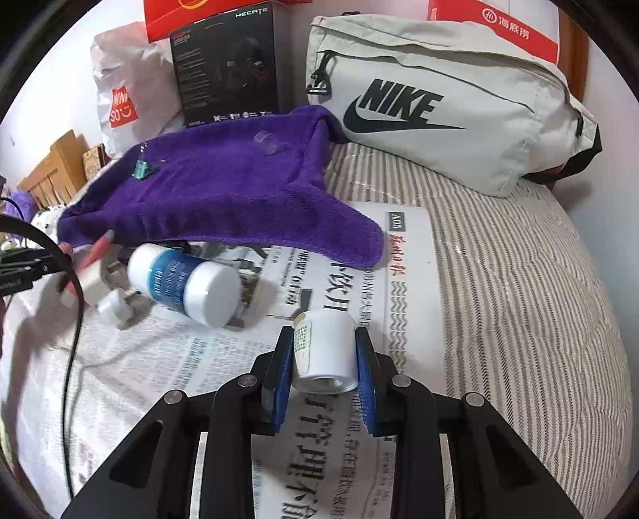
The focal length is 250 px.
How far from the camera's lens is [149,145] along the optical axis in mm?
291

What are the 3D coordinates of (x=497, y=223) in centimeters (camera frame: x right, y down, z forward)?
(16.9, -4.7, 19.4)

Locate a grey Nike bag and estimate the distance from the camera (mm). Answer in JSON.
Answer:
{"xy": [451, 116], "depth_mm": 187}

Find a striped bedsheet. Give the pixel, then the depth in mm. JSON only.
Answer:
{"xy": [519, 280], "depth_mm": 152}

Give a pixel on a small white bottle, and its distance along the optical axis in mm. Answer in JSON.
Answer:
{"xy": [326, 351], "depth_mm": 94}

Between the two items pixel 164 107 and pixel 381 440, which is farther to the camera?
pixel 164 107

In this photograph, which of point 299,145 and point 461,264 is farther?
point 299,145

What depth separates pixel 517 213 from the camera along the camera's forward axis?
0.210 meters

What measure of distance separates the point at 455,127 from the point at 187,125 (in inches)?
19.05

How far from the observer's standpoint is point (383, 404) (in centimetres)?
6.7

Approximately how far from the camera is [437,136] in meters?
0.211

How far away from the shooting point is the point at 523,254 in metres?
0.170

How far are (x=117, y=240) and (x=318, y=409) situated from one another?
0.240m

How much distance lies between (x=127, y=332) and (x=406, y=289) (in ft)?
0.622

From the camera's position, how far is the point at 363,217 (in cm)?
14.9

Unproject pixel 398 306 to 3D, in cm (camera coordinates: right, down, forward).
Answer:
(4.3, 2.0, 13.7)

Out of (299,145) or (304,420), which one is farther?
(299,145)

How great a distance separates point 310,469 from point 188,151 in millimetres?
392

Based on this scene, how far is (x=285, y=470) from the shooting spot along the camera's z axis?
8.2cm

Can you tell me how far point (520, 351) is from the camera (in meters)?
0.115
